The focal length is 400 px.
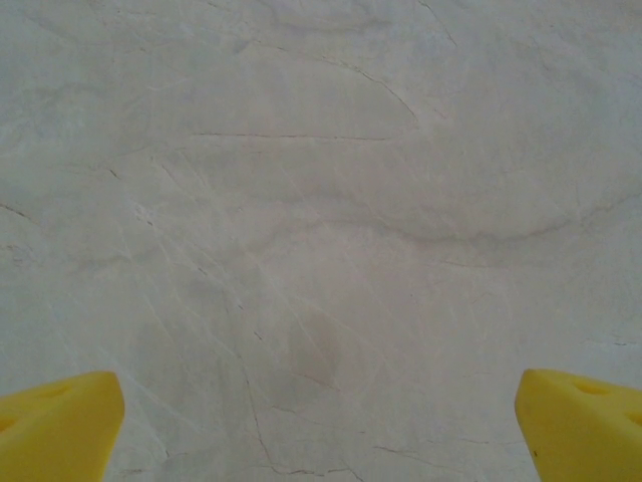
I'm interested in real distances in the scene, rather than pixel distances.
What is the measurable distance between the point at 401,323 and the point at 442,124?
11.2 cm

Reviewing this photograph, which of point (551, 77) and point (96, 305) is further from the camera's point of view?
point (551, 77)

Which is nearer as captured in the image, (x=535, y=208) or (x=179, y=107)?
(x=179, y=107)

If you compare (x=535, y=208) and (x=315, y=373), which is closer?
(x=315, y=373)

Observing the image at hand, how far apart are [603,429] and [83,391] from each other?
0.097 m

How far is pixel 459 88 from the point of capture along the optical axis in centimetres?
22.3

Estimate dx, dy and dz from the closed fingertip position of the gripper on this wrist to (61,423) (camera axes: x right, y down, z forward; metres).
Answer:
(-0.048, -0.001, -0.020)

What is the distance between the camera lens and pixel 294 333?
0.612 feet

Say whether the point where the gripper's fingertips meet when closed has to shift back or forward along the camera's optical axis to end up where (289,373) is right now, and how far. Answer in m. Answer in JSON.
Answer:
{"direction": "forward", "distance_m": 0.091}

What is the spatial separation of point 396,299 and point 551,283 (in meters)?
0.095

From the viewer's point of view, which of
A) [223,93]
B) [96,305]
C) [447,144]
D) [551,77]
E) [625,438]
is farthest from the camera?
[551,77]

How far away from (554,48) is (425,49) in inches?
3.51

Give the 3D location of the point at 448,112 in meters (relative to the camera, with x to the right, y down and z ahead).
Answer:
(0.075, -0.072, 0.220)

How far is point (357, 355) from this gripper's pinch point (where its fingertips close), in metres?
0.103

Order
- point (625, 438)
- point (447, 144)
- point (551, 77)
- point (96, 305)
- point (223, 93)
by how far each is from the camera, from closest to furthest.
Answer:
point (625, 438), point (96, 305), point (223, 93), point (447, 144), point (551, 77)

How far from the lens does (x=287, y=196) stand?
194 mm

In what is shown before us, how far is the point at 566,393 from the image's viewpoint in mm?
76

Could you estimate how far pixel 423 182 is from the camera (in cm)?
21.1

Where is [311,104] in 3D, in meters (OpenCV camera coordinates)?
(-0.002, -0.071, 0.202)

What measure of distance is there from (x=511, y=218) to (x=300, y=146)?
125 millimetres

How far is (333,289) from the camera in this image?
0.193 meters

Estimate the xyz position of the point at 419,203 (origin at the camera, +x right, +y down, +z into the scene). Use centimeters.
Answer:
(5.6, -2.1, 20.9)

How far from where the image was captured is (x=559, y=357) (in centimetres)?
21.7

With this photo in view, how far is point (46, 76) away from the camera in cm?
17.6

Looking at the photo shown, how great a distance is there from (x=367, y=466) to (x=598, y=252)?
18.0cm

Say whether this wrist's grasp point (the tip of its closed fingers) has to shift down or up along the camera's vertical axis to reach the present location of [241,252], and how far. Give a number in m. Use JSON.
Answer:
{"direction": "up", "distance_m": 0.030}

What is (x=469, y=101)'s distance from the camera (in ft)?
0.734
